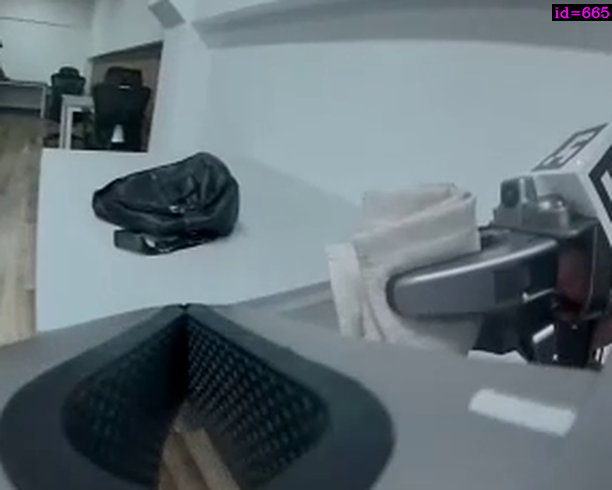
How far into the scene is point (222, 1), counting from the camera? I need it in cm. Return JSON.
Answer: {"answer_cm": 135.5}
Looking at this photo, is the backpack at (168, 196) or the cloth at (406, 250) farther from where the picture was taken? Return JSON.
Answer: {"answer": "backpack"}
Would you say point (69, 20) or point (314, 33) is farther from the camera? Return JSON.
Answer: {"answer": "point (69, 20)"}
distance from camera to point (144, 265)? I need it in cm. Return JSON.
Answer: {"answer_cm": 53.0}
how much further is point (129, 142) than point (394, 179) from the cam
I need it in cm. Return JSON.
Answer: {"answer_cm": 130.0}
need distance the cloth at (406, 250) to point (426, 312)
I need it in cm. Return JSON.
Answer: {"answer_cm": 3.7}
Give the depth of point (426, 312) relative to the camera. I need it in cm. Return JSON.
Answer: {"answer_cm": 20.3}
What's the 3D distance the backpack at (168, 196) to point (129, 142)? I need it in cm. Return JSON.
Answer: {"answer_cm": 219.4}
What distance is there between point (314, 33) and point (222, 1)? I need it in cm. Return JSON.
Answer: {"answer_cm": 62.6}
